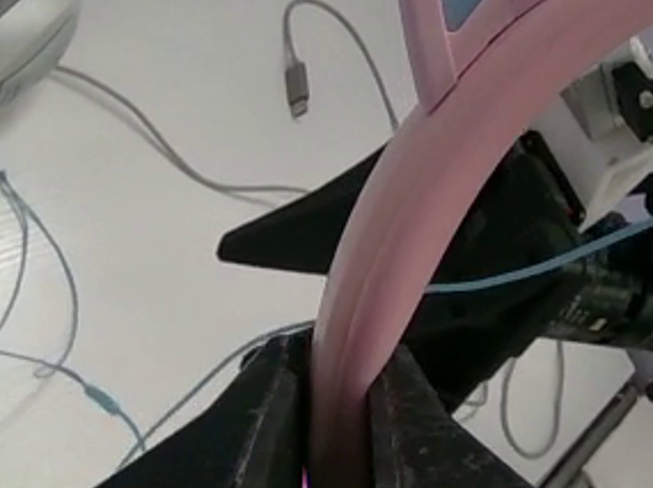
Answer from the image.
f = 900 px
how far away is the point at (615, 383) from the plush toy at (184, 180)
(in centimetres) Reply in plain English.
I can't find the plush toy in this picture.
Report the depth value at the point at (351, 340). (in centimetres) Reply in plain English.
It's about 12.0 cm away.
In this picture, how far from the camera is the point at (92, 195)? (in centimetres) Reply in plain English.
It's roughly 59.7 cm from the lens.
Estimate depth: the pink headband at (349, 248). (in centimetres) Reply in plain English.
Depth: 12.1 cm.
